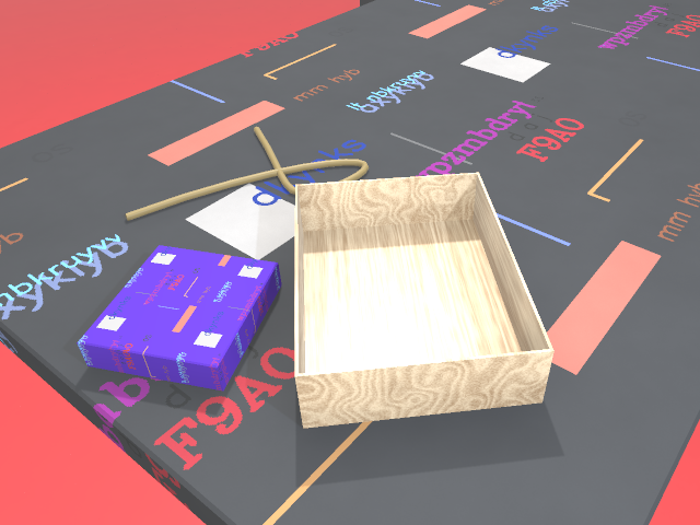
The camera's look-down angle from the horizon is 40°.
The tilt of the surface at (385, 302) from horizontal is 0°.
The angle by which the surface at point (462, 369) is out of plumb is 0°.
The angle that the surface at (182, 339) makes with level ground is 0°.
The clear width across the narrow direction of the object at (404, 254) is 12.2cm.
